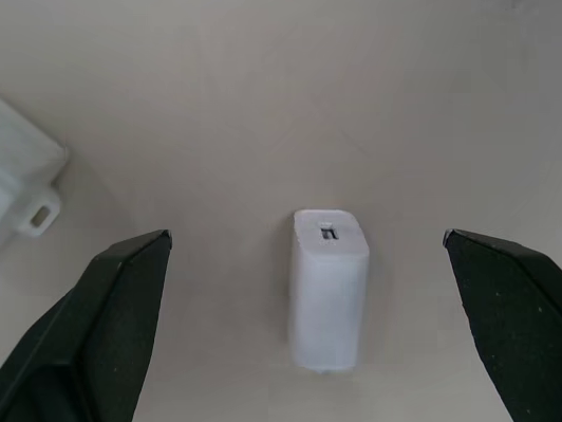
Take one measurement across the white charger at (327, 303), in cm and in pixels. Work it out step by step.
True size: about 4.7 cm
Endpoints: (324, 372), (333, 209)
Apparent size = sqrt((333 - 324)^2 + (372 - 209)^2) = 163 px
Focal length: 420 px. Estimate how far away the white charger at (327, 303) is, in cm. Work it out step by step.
Depth = focal length * true size / apparent size = 420 * 4.7 / 163 = 12.1 cm
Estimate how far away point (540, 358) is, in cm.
6.9
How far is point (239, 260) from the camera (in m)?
0.133
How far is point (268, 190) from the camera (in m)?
0.125
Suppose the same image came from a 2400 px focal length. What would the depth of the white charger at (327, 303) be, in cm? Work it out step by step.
Depth = focal length * true size / apparent size = 2400 * 4.7 / 163 = 69.2 cm
